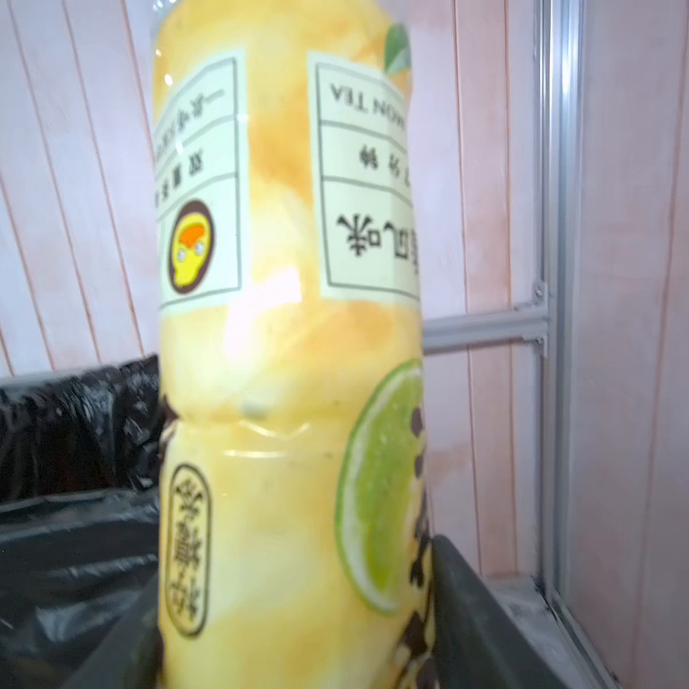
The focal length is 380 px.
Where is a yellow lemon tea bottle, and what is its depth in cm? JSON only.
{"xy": [295, 539], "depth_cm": 6.0}
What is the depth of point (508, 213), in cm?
48.5
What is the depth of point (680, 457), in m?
0.350
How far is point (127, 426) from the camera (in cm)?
47.1
